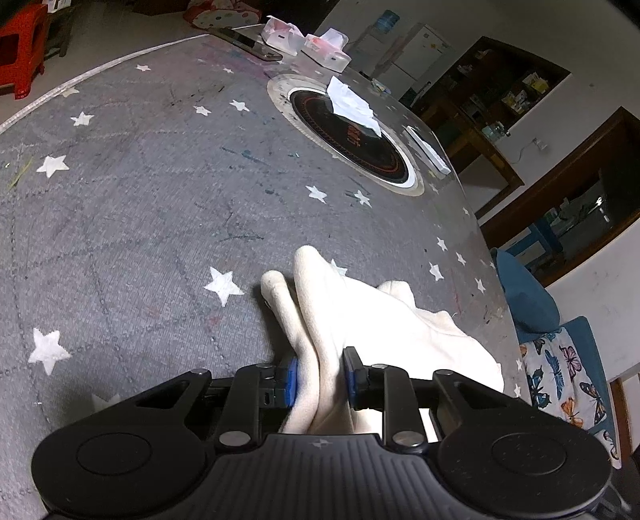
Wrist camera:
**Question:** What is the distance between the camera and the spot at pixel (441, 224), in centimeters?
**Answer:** 43.2

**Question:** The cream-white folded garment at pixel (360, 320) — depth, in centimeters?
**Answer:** 18.2

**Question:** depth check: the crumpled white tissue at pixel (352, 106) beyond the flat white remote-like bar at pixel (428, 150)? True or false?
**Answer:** False

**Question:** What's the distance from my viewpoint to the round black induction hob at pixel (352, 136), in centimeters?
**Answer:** 43.5

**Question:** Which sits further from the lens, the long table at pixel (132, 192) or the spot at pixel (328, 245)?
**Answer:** spot at pixel (328, 245)

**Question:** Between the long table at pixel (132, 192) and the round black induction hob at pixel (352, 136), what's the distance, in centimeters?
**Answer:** 36.6

